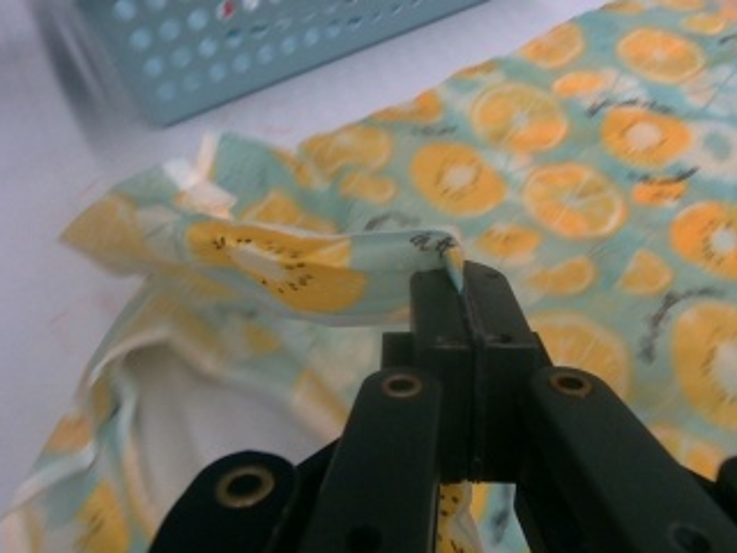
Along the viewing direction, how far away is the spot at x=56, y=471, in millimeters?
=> 182
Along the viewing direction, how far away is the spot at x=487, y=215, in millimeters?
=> 233
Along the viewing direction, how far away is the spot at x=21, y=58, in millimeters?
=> 353
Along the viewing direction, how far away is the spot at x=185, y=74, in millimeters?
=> 280
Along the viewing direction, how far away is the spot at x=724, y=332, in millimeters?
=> 184
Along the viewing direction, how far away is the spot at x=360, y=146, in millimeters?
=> 265
